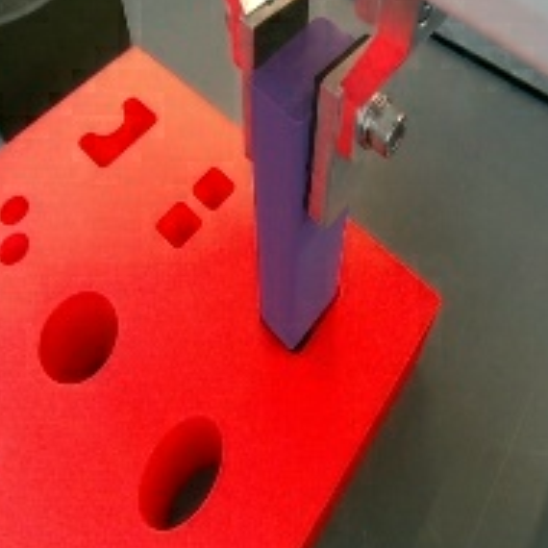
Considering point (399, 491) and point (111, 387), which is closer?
point (111, 387)

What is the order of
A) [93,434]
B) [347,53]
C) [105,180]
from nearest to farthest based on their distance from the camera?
[347,53] → [93,434] → [105,180]

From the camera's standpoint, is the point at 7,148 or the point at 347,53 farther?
the point at 7,148

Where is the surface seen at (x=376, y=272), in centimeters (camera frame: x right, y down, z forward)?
(4.9, -0.1, 21.7)

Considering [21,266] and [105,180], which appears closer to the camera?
[21,266]

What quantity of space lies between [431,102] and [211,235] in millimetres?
206

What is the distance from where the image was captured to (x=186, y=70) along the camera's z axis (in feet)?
1.179

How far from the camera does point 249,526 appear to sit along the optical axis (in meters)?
0.168

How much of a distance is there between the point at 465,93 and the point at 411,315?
0.657 feet

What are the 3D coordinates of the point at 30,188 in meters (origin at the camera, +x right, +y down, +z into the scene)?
(-0.131, -0.034, 0.239)

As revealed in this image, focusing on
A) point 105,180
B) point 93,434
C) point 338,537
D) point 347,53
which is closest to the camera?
point 347,53

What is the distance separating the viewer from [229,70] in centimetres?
35.9

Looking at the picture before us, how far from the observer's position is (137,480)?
175mm

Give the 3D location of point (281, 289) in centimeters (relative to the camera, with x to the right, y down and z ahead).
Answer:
(0.3, 0.5, 17.5)

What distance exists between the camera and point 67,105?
10.54 inches

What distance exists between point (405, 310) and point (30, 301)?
174 mm

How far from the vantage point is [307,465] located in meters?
0.178

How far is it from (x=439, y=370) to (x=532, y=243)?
9.7cm

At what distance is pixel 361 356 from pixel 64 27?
281 millimetres

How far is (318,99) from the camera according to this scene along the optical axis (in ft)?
0.379

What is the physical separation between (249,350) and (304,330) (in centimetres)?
2.5

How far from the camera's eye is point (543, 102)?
340 millimetres

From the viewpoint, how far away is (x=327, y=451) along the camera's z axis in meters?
0.181
